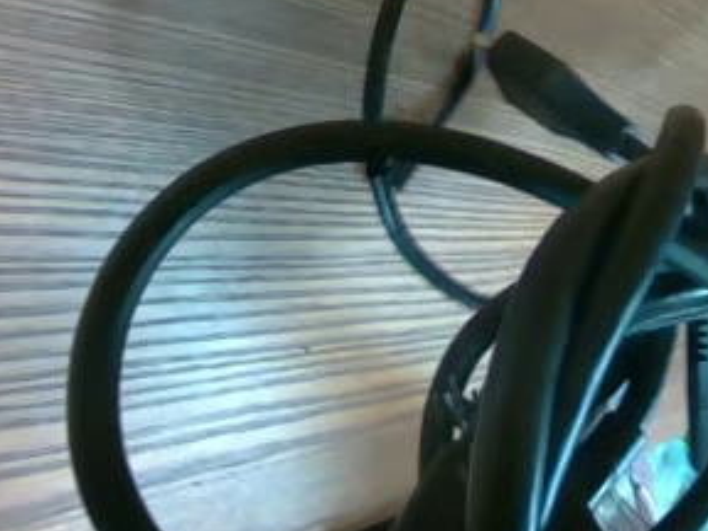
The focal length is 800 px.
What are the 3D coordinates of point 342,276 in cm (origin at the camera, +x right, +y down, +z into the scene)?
(-0.3, 0.4, 32.6)

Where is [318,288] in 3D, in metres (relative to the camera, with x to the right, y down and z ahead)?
(-0.013, 0.009, 0.323)

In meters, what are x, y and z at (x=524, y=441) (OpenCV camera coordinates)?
(0.015, 0.016, 0.071)

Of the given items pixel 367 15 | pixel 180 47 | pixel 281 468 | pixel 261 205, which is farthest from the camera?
pixel 281 468

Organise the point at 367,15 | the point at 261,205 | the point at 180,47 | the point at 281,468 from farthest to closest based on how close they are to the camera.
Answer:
1. the point at 281,468
2. the point at 261,205
3. the point at 367,15
4. the point at 180,47

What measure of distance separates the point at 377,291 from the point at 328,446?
3.69 inches

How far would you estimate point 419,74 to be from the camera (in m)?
0.282

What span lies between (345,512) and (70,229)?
0.265 meters

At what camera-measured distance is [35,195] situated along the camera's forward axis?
0.754ft

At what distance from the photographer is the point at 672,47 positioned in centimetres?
36.8

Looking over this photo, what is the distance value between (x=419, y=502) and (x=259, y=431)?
11.30 inches

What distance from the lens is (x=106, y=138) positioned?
23.1 cm

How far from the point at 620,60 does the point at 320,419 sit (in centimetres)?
21.5

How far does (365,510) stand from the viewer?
0.464 meters

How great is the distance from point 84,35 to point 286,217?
98 mm

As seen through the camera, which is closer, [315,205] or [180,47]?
[180,47]

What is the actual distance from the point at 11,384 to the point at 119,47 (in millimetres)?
112

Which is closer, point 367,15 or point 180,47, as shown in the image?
point 180,47

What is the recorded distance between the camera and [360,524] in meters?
0.471

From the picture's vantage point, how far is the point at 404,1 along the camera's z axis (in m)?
0.258

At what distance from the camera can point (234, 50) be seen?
0.235 meters

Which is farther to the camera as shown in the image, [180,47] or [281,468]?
[281,468]

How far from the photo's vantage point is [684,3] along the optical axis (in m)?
0.351
